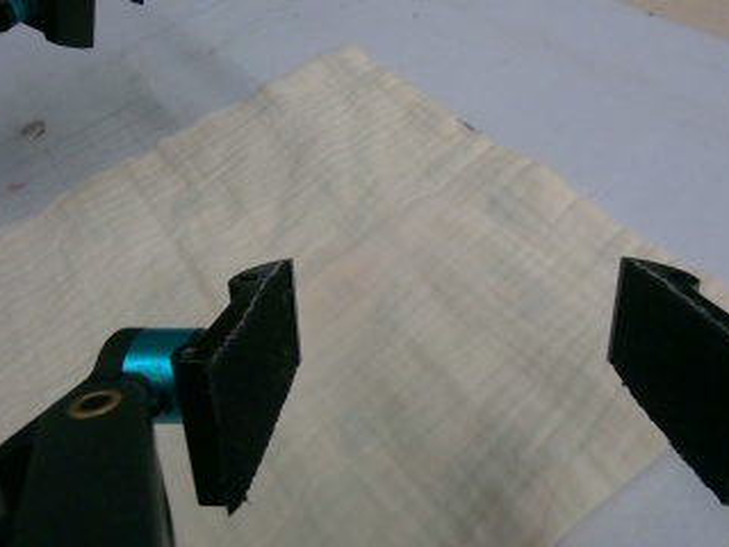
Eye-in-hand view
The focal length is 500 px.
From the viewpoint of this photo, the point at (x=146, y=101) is 33.2 centimeters away.
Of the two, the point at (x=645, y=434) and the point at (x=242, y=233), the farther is the point at (x=242, y=233).
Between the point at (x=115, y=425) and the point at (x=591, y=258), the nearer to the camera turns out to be the point at (x=115, y=425).
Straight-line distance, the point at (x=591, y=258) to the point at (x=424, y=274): 7.1 centimeters.
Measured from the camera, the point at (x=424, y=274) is 21.4 centimeters away.
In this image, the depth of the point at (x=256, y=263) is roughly 23.6 centimeters.
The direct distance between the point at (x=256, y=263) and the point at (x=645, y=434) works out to 17.4 centimeters.
